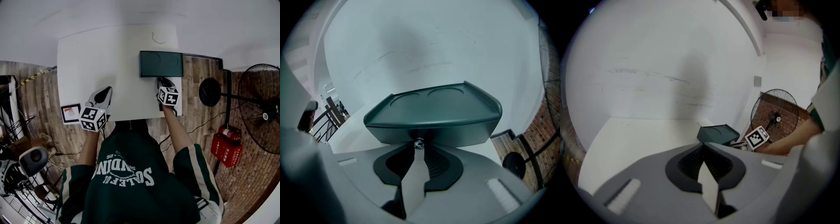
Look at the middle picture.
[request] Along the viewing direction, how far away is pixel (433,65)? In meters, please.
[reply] 0.323 meters
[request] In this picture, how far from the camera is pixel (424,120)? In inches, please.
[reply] 4.1 inches
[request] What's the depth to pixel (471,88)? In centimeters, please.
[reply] 12.9 centimeters
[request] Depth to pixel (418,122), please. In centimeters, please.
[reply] 10.5 centimeters
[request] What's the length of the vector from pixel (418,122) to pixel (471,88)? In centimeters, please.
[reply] 14.6 centimeters
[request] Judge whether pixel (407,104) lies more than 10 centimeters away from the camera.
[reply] Yes
